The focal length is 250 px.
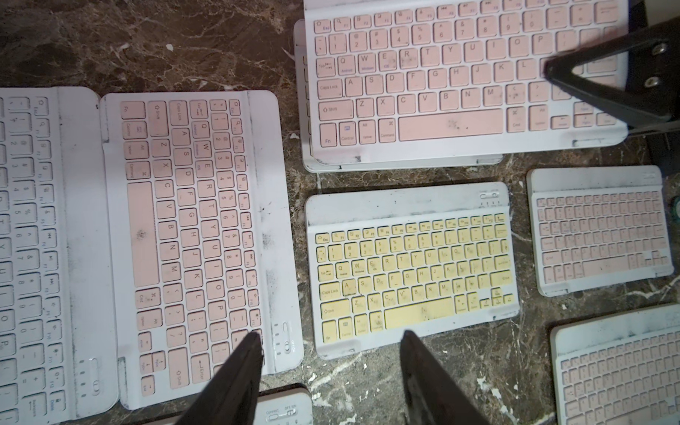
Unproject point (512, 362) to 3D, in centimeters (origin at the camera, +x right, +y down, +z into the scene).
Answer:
(20.3, 16.6, 31.5)

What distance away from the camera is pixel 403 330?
0.905 feet

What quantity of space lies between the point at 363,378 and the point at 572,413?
0.279m

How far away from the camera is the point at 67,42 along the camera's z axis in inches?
7.84

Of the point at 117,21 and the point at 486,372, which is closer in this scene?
the point at 117,21

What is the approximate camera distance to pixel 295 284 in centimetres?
24.5

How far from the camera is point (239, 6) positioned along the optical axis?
23.9 cm

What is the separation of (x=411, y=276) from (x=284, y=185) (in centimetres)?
16.3

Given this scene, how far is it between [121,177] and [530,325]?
46.3cm

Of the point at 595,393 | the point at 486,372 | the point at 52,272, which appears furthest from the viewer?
the point at 595,393

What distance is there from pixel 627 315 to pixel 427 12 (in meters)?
0.457

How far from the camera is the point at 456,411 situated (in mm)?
64

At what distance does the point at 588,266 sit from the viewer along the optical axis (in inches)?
13.90

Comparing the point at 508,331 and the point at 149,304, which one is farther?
the point at 508,331

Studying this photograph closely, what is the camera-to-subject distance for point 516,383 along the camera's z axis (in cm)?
31.5

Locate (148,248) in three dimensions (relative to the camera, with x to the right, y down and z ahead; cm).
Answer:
(-16.3, 2.9, 20.9)

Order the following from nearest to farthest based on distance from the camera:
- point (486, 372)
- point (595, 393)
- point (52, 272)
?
point (52, 272), point (486, 372), point (595, 393)

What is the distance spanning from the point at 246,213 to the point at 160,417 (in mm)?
175

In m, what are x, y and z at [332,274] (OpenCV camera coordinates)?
(-0.009, 0.058, 0.256)

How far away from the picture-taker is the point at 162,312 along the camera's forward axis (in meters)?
0.211

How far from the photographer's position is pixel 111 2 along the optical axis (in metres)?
0.209

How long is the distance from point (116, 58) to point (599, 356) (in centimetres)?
62.6

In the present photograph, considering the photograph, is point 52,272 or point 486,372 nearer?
point 52,272
